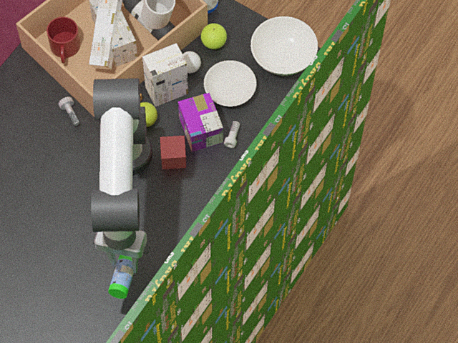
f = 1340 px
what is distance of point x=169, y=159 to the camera Point x=169, y=159 sits about 11.1 ft away.
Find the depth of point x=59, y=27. I'd estimate 11.8 ft.
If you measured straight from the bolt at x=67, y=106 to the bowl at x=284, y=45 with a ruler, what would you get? About 2.0 ft, straight-line.
